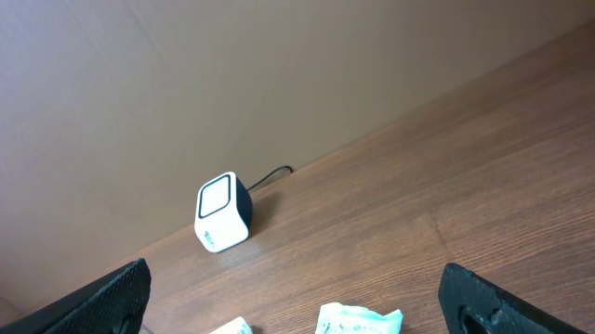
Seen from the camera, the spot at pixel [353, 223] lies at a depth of 0.402 m.
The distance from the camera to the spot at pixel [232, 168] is 0.650 m.
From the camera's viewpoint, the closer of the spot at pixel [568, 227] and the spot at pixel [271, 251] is the spot at pixel [568, 227].
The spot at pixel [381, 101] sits 0.580 m from the camera.
